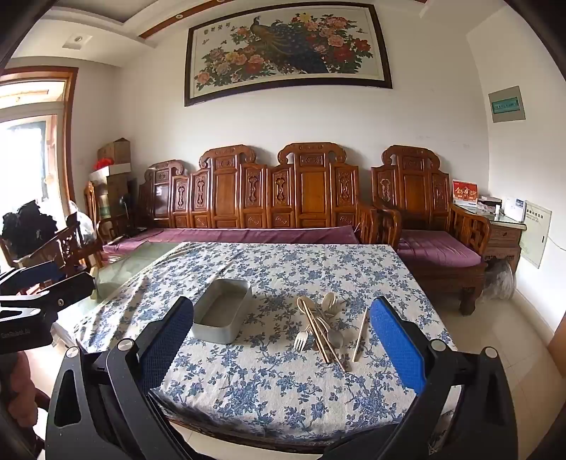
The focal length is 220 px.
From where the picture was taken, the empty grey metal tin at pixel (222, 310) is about 57 cm away.
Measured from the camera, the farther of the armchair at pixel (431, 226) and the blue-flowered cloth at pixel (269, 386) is the armchair.
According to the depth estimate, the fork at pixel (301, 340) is 44 cm from the camera.
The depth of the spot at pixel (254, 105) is 156 cm.
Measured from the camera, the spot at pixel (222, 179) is 174 cm away.
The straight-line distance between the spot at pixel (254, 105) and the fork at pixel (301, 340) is 176 cm.
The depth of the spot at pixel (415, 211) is 145 cm.
